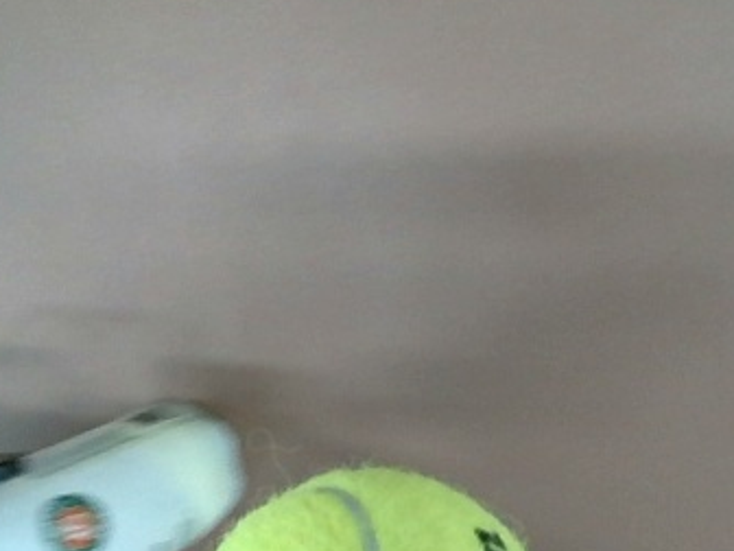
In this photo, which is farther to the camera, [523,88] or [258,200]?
[258,200]

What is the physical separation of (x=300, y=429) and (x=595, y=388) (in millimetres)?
156

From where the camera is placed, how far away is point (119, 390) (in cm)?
48.7

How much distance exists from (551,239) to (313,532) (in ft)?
0.818

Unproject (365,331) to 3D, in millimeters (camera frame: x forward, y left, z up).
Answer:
(410, 0, -27)

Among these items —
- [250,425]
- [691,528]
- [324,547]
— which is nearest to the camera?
[324,547]

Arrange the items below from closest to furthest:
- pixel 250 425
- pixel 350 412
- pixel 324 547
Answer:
1. pixel 324 547
2. pixel 350 412
3. pixel 250 425

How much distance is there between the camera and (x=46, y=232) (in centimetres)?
49.3

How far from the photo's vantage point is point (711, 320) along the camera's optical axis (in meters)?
0.336

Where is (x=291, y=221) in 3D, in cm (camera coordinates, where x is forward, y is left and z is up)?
(42.0, 3.6, 2.6)

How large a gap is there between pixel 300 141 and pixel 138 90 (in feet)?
0.323

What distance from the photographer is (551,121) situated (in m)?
0.355

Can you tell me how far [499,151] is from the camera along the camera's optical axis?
36.7 cm

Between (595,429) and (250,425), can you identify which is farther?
(250,425)

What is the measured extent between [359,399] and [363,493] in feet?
0.899

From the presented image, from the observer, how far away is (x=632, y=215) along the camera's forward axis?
0.345m

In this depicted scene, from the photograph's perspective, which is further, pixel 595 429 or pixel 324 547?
pixel 595 429

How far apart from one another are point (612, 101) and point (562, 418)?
0.139 metres

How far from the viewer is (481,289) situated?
0.380m

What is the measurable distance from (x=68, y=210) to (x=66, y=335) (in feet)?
0.238

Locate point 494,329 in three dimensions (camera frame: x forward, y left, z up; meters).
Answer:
(0.380, -0.058, -0.024)

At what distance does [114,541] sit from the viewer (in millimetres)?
362

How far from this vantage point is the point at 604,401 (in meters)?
0.362
